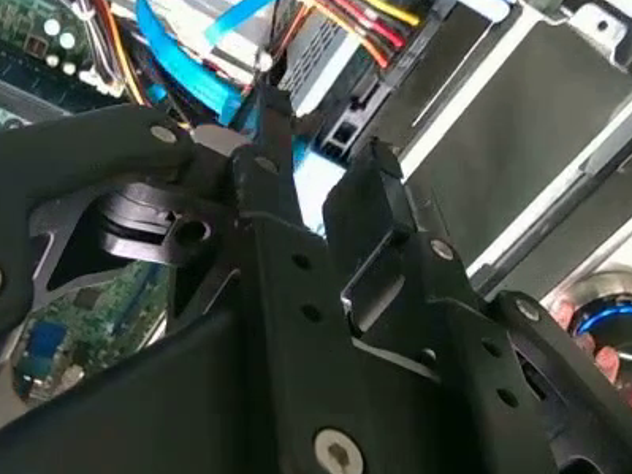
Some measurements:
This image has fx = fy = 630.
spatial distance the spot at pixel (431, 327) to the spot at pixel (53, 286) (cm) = 5.9
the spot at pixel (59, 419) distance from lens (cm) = 6.1
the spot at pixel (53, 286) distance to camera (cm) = 9.4
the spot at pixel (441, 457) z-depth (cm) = 8.2
